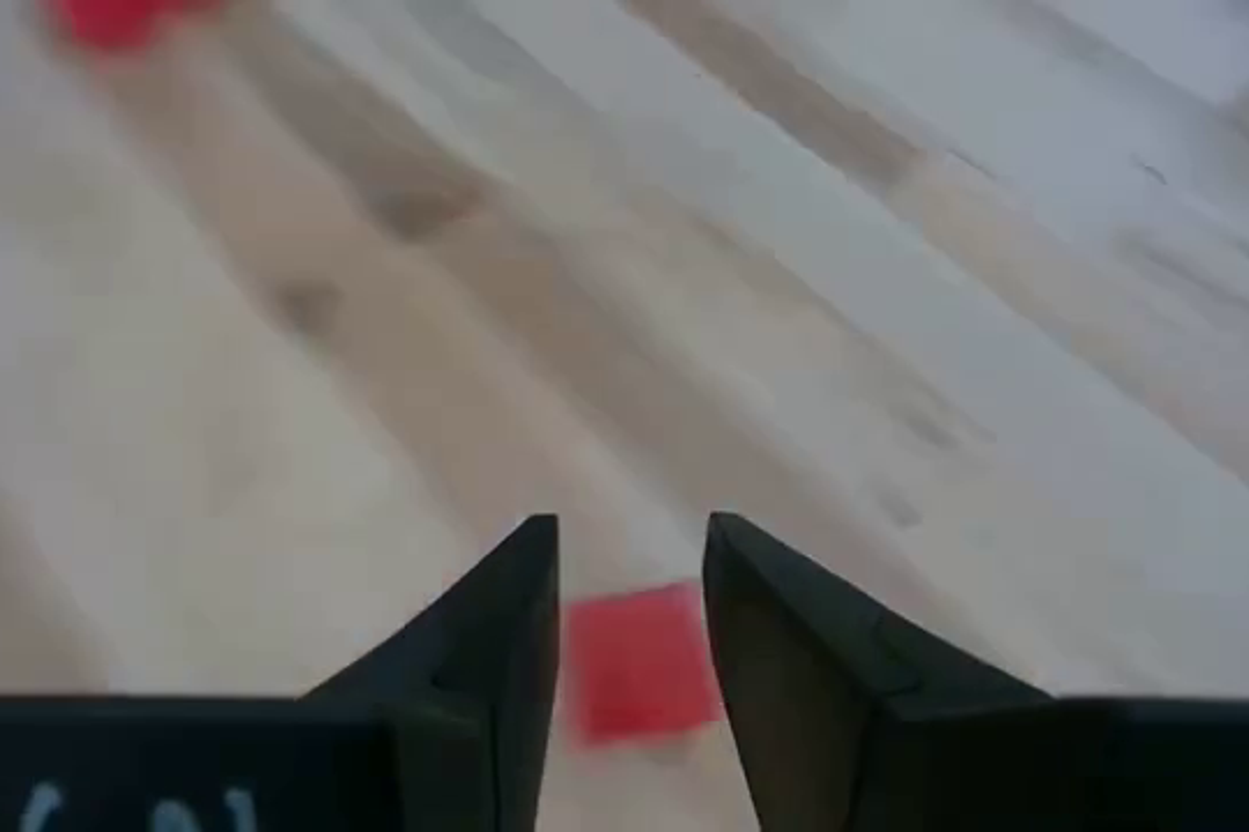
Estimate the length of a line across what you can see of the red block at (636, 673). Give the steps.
Physical size ≈ 3.4 cm
Opposite edges: (622, 594), (648, 740)
Size in pixels = sqrt((648 - 622)^2 + (740 - 594)^2) = 148 px
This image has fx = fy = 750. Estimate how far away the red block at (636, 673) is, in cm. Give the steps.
Distance from the camera = focal length * physical size / size in pixels = 750 * 3.4 / 148 = 17.2 cm
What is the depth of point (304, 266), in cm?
22.4
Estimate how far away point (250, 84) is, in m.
0.253
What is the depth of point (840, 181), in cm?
24.2
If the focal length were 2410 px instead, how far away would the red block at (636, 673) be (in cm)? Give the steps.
Distance from the camera = focal length * physical size / size in pixels = 2410 * 3.4 / 148 = 55.4 cm
